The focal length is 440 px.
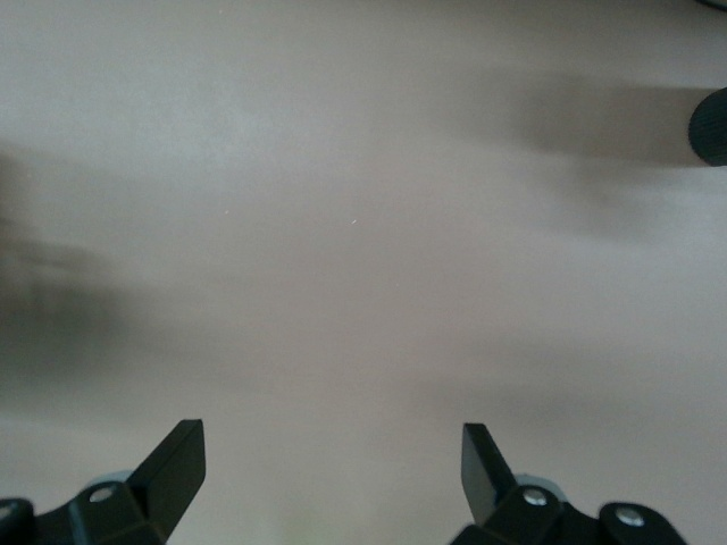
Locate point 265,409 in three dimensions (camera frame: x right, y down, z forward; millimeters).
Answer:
(-147, 197, 639)

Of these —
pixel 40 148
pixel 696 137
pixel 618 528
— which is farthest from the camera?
pixel 40 148

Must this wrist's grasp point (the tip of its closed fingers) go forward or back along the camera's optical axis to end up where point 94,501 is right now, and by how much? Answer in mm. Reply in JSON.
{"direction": "back", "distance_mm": 55}

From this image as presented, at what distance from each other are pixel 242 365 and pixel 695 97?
70.3 centimetres

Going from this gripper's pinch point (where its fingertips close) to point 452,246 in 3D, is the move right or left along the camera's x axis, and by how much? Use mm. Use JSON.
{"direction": "right", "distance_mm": 128}

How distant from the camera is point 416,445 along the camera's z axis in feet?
2.095

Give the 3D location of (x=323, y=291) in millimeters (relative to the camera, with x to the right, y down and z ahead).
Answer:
(-60, 24, 612)

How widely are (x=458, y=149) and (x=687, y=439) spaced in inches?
20.73

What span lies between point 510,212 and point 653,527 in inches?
20.86

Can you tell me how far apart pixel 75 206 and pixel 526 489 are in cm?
68.5

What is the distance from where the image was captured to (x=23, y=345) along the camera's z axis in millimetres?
639

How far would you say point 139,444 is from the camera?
65.5 cm

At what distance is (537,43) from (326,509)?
28.10 inches

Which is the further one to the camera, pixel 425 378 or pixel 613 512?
pixel 425 378

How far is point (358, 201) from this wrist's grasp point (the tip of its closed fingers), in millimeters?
457

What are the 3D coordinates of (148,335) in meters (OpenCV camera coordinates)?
(-0.315, 0.088, 0.630)

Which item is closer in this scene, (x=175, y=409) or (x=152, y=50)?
(x=152, y=50)

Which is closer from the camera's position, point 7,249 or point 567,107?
point 567,107

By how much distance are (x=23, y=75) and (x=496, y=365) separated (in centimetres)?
75.6

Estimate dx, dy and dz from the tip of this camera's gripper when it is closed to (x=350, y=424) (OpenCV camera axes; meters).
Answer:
(-0.012, 0.158, 0.474)

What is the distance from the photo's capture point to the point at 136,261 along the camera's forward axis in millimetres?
616

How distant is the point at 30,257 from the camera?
0.620 metres

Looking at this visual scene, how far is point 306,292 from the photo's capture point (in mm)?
613

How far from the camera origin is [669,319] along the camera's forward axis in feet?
1.966

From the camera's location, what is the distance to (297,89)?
22.68 inches

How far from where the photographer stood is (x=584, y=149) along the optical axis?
573mm

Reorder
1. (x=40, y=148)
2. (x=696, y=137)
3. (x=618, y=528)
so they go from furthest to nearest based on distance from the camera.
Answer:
(x=40, y=148), (x=696, y=137), (x=618, y=528)
